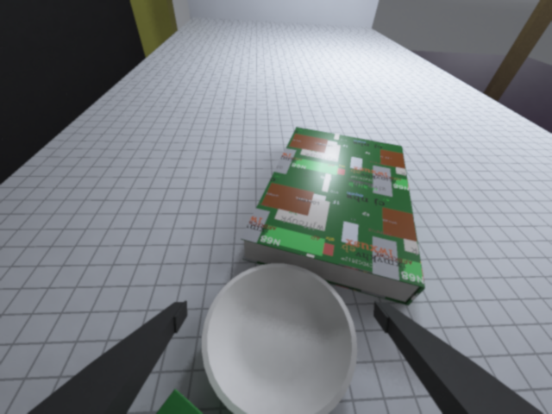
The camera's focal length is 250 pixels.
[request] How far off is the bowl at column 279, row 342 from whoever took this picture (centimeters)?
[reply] 15.7
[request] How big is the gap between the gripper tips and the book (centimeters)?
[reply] 9.4
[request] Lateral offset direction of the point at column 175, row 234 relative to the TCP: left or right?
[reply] left
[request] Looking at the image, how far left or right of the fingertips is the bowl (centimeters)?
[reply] left: 0.1
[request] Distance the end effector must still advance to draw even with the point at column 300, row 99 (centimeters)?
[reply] 33.8
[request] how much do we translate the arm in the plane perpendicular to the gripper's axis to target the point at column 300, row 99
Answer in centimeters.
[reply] right: 4.4, then up: 20.8
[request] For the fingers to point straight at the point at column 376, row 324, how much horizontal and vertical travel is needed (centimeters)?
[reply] right: 6.7, then down: 2.5
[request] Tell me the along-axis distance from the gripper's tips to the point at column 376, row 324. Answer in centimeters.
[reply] 2.1
